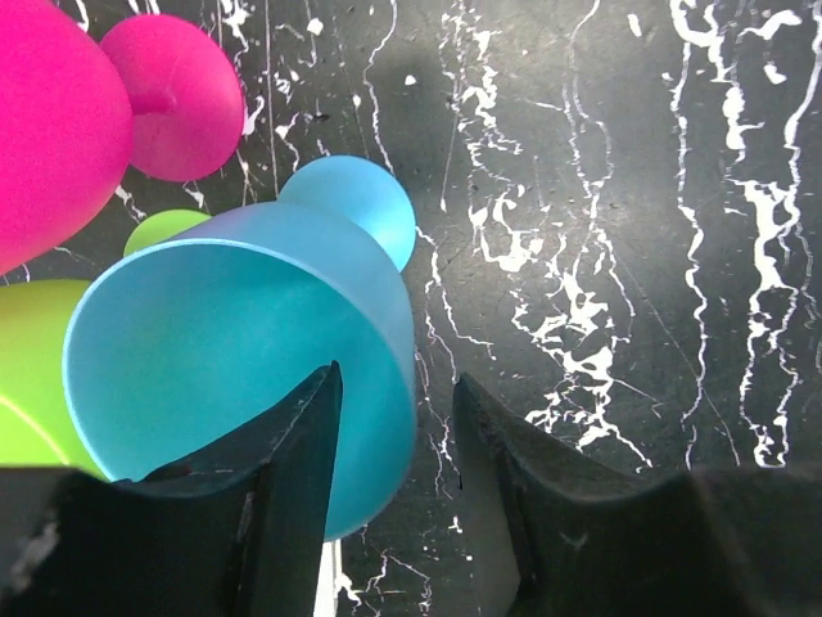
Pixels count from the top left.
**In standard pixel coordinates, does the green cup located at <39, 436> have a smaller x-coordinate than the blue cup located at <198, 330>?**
yes

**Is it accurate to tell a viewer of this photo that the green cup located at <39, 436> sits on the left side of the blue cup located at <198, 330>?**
yes

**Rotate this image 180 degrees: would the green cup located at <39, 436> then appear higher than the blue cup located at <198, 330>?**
yes

